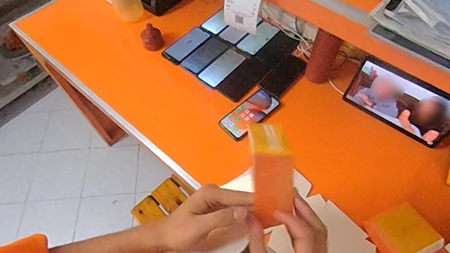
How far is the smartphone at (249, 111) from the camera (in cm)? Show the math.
Edges: (226, 133), (272, 95)
Actual size across the view ≈ 16.4 cm
Size in pixels = √((272 - 226)² + (133 - 95)²) = 60 px
Focal length ≈ 290 px
Distance = focal length × actual size / size in pixels = 290 × 16.4 / 60 = 79.3 cm
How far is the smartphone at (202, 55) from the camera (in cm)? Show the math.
Edges: (186, 70), (222, 40)
Actual size across the view ≈ 14.7 cm
Size in pixels = √((222 - 186)² + (70 - 40)²) = 47 px
Distance = focal length × actual size / size in pixels = 290 × 14.7 / 47 = 90.7 cm
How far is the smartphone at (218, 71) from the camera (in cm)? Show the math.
Edges: (203, 83), (238, 52)
Actual size across the view ≈ 14.2 cm
Size in pixels = √((238 - 203)² + (83 - 52)²) = 47 px
Distance = focal length × actual size / size in pixels = 290 × 14.2 / 47 = 87.6 cm
